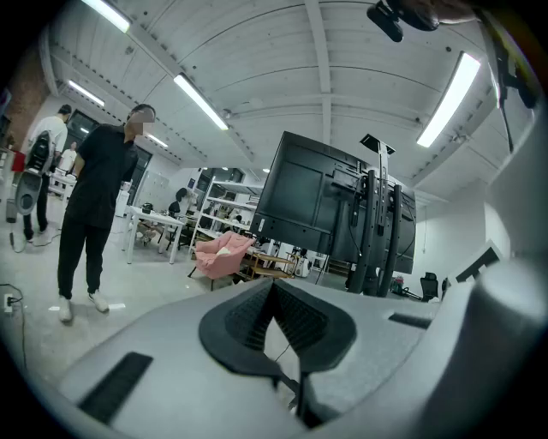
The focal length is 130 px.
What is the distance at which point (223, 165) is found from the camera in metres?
3.810

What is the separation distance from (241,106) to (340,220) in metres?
2.313

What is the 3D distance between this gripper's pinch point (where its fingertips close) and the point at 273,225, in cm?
50.2

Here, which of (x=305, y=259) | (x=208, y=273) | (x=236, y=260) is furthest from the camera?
(x=305, y=259)

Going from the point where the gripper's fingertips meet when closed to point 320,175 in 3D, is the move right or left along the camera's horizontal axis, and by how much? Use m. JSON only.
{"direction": "right", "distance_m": 0.261}

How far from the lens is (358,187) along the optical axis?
606mm

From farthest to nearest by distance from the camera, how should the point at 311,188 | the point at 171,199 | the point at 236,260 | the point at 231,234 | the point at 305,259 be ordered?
1. the point at 171,199
2. the point at 305,259
3. the point at 231,234
4. the point at 236,260
5. the point at 311,188

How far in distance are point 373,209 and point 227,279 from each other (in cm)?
231.6

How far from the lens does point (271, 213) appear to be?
2.104 feet

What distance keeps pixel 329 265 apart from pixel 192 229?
4345mm

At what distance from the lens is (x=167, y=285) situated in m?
1.260

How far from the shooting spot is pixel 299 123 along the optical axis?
1.833m

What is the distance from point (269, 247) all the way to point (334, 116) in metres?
2.291

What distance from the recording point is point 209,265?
4.968ft

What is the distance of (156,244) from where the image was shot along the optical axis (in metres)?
2.259

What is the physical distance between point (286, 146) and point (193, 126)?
2992mm

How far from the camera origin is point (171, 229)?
264.1 cm

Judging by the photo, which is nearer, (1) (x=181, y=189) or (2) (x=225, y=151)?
(2) (x=225, y=151)

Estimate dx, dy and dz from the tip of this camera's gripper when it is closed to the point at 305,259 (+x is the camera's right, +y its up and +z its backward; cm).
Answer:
(70.0, -86.6, -266.4)

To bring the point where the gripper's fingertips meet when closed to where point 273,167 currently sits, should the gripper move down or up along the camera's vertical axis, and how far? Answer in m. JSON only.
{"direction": "up", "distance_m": 0.337}

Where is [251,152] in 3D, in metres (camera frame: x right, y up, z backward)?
(-0.555, 1.655, -3.020)

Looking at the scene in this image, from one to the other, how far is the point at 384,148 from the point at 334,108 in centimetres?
128.7

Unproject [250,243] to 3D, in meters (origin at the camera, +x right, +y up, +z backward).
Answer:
(-0.358, -0.388, -1.979)

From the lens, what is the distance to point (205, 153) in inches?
136.78

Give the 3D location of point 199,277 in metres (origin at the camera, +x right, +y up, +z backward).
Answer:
(-1.193, -0.951, -1.811)

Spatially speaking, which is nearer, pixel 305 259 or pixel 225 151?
pixel 305 259
